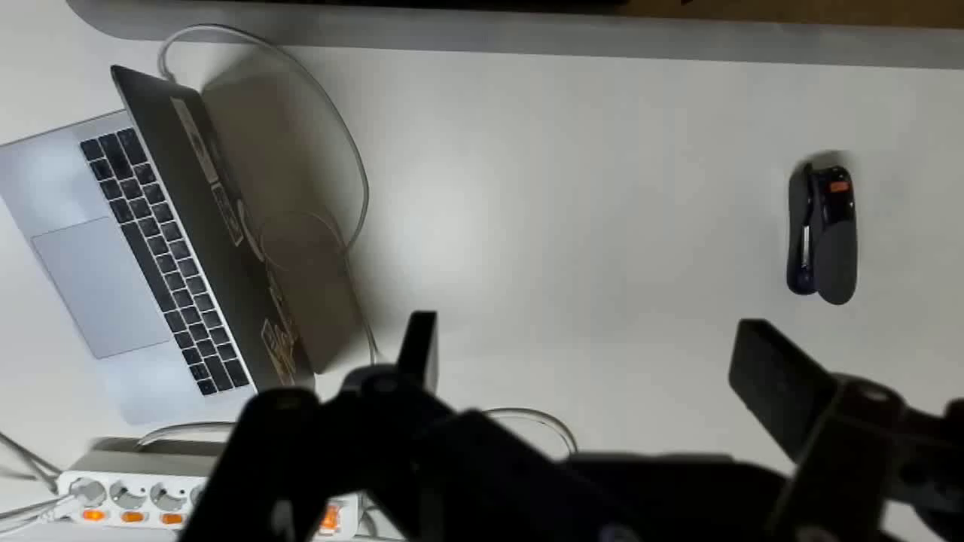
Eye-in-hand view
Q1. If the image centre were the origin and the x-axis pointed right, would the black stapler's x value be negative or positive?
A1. positive

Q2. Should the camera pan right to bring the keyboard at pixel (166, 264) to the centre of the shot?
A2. no

